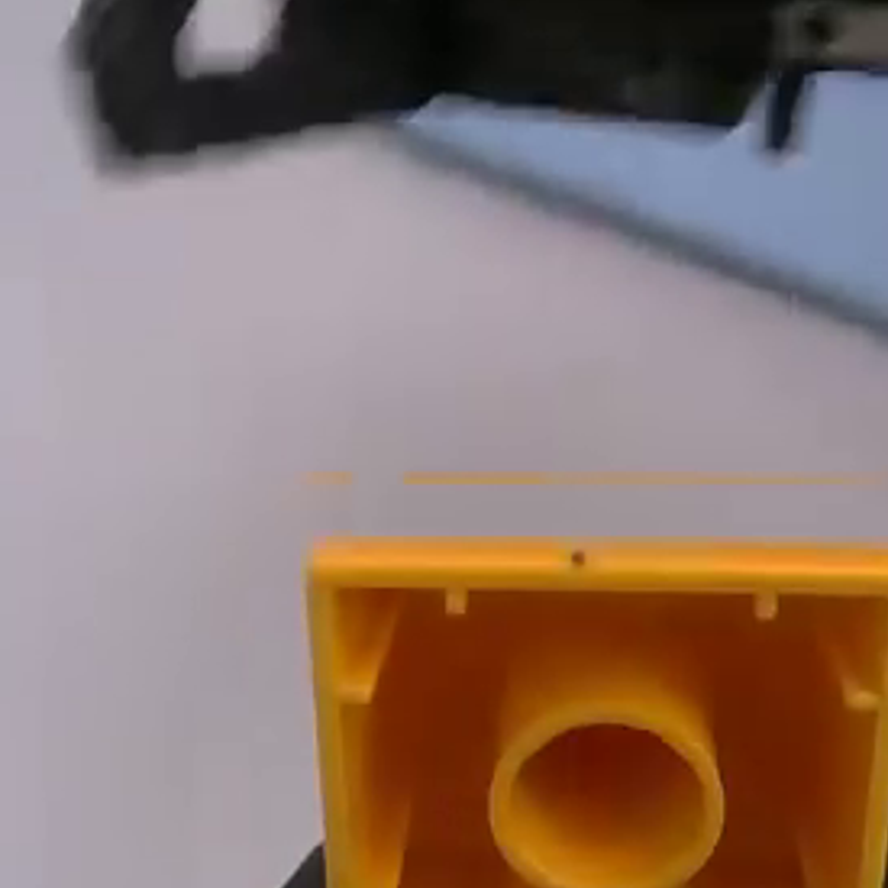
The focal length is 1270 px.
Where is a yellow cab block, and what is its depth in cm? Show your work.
Pixel: (611, 757)
Edges: (330, 873), (879, 873)
Apparent span = 879 − 330 = 549 px
True span ≈ 3.1 cm
Depth = focal length × true span ÷ apparent span = 1270 × 3.1 ÷ 549 = 7.2 cm
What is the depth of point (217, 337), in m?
0.413
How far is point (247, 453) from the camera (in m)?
0.379
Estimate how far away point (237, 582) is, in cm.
34.4
